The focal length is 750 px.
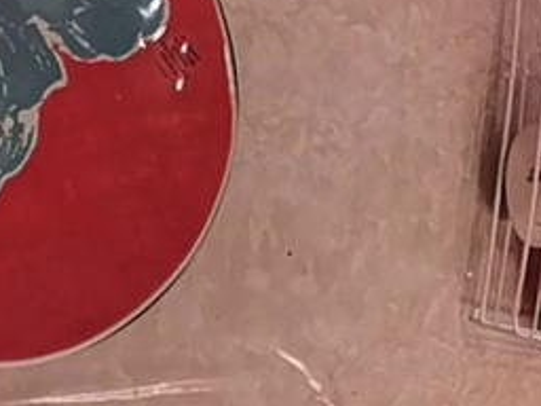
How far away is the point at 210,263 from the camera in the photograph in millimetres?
378

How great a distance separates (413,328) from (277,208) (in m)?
0.141

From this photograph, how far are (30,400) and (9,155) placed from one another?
0.358 ft

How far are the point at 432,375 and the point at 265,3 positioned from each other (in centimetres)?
27.0

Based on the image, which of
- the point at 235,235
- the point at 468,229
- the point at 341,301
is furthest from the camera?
the point at 468,229

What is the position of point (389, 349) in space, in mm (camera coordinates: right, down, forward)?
(75, 94, 465)

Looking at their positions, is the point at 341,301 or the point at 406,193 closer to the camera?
the point at 341,301

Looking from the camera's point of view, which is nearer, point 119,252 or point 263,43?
point 119,252

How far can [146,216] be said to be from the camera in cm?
32.1

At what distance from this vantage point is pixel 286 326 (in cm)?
41.0

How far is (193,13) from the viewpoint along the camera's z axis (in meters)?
0.333

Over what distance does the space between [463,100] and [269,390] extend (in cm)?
25.7

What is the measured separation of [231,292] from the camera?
38.7 cm

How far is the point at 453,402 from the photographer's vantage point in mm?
508

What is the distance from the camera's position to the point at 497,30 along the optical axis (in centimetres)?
55.6

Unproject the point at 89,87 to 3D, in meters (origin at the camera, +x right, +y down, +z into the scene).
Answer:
(-0.078, -0.049, 0.313)

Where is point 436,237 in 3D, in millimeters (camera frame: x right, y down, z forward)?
(112, 24, 499)

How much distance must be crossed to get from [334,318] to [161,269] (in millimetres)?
148

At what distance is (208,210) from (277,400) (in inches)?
5.18

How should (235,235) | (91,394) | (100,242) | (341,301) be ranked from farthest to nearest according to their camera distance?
(341,301) > (235,235) > (91,394) > (100,242)

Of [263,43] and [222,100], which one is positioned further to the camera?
[263,43]

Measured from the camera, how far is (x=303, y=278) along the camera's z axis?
41.8 centimetres

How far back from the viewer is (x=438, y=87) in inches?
19.81
